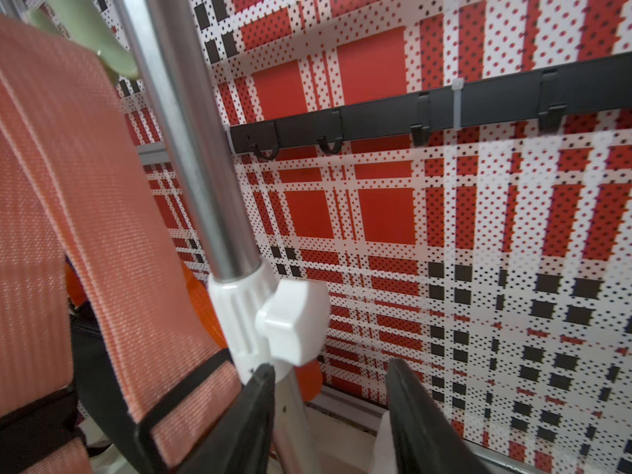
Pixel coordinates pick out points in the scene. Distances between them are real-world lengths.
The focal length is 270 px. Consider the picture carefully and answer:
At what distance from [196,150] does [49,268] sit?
12.9cm

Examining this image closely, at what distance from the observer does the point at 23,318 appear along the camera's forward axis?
14.8cm

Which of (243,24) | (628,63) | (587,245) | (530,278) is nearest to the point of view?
(628,63)

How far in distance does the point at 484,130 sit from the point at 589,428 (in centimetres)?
37.0

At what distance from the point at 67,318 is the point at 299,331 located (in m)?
0.159

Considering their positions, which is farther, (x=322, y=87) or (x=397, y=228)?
(x=397, y=228)

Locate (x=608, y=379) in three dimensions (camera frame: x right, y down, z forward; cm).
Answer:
(32.1, 14.6, 27.7)

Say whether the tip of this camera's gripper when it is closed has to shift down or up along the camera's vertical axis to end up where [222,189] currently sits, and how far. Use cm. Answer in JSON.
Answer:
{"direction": "up", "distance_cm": 6.5}

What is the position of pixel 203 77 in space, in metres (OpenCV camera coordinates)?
(-0.036, -0.048, 0.087)

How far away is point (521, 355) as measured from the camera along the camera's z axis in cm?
31.8

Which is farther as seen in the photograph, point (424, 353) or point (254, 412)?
point (424, 353)

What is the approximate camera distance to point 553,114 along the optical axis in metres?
0.167

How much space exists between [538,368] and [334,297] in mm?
279

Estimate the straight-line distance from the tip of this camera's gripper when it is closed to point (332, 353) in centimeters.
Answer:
44.8

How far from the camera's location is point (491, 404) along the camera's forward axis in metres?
0.376

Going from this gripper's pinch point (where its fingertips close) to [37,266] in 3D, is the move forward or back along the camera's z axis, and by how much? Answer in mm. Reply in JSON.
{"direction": "forward", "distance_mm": 52}

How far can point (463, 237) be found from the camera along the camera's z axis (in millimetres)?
289

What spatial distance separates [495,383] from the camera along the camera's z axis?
0.357m

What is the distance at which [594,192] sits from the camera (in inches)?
8.41

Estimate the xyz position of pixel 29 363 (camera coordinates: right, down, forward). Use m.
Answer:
(-0.158, 0.065, 0.156)

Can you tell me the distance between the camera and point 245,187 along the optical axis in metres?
0.417

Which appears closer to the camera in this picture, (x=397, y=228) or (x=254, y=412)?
(x=254, y=412)

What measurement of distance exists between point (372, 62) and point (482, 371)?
39.0 centimetres

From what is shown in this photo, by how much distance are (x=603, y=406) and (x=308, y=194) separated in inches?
16.62

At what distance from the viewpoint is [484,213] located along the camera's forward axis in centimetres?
26.6

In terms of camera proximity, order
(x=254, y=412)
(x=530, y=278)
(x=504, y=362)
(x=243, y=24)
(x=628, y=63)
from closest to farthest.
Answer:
(x=254, y=412)
(x=628, y=63)
(x=530, y=278)
(x=243, y=24)
(x=504, y=362)

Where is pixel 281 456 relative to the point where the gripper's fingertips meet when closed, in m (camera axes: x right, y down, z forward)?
(-0.024, 0.068, 0.059)
